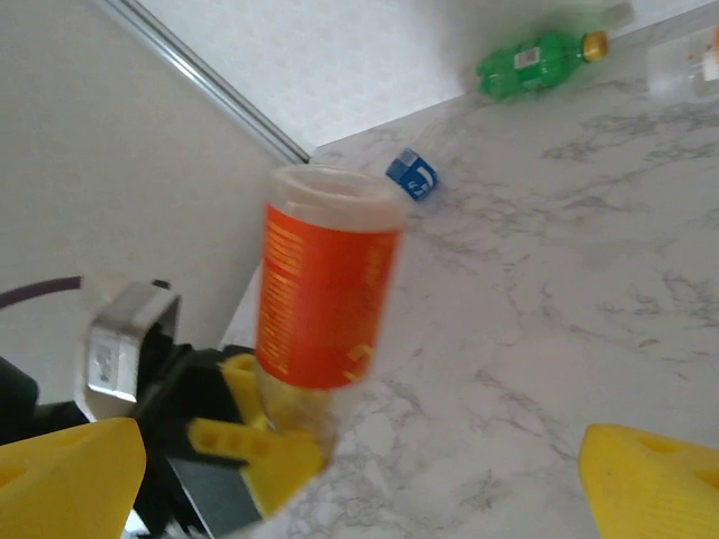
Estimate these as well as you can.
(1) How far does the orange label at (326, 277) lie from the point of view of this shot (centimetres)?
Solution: 16.2 centimetres.
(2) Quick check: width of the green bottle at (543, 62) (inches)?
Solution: Maybe 2.3 inches.
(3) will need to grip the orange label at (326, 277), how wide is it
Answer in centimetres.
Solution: Best guess: 4.9 centimetres.
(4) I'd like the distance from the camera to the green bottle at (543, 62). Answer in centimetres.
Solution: It's about 52.5 centimetres away.
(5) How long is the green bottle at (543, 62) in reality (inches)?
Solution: close to 6.1 inches
